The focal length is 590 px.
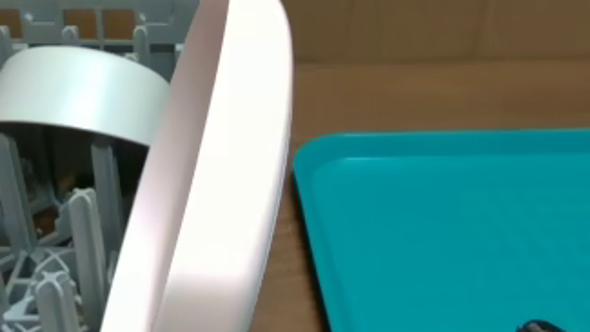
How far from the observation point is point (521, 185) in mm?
452

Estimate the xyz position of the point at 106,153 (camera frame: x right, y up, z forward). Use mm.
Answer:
(-94, 6, 286)

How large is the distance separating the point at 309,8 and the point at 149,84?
327mm

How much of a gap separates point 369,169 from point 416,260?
0.102 meters

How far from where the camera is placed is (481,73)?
632 millimetres

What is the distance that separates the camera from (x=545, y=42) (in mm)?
669

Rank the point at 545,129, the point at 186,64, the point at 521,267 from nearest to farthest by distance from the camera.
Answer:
the point at 186,64
the point at 521,267
the point at 545,129

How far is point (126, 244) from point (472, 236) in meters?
0.227

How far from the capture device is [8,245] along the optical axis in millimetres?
339

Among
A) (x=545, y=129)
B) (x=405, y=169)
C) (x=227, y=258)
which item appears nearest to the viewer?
(x=227, y=258)

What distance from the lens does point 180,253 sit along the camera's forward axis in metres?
0.110

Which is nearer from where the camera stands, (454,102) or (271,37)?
(271,37)

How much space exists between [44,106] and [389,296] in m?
0.212

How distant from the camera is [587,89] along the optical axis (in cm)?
61.6

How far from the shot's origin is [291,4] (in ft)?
1.932

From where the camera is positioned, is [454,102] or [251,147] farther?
[454,102]

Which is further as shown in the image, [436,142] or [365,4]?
[365,4]

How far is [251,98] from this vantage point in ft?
0.401

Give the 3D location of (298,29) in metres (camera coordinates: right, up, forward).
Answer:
(0.002, 0.140, 0.606)

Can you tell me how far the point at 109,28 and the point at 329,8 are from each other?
229 millimetres

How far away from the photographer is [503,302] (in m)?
0.348

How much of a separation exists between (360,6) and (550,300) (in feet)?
1.163

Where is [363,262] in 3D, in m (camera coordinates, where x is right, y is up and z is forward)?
(0.040, -0.058, 0.367)
